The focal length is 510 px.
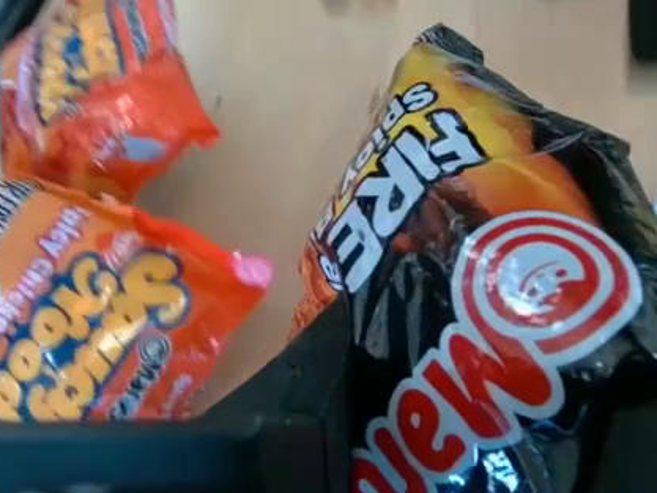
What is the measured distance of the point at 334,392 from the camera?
6.4 cm

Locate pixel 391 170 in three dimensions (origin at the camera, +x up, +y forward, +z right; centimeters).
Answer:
(1.4, 9.2, 1.2)

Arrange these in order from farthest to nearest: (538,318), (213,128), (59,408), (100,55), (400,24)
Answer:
1. (400,24)
2. (100,55)
3. (213,128)
4. (59,408)
5. (538,318)

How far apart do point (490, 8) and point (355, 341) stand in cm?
27.7

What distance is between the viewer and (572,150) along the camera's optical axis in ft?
0.255

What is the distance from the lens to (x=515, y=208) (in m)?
0.072

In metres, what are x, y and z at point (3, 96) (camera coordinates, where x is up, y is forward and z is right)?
(0.069, 0.240, -0.148)

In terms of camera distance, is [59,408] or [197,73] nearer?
[59,408]

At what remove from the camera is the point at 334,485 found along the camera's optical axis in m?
0.065

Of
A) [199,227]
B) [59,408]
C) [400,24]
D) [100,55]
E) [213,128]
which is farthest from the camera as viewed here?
[400,24]

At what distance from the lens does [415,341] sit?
74 mm

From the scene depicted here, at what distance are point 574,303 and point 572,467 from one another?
0.068 ft

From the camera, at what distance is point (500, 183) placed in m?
0.076

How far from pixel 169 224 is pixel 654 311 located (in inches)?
6.90

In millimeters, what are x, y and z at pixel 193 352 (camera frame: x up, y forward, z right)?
(-37, 186, -48)

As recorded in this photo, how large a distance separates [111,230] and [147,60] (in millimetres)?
76

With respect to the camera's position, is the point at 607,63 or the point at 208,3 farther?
the point at 208,3

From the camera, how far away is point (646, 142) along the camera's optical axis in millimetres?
240

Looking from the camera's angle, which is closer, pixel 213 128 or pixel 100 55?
pixel 213 128

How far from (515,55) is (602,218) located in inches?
9.36

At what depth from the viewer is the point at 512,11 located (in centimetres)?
28.7

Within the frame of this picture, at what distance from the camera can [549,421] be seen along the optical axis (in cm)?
6.3
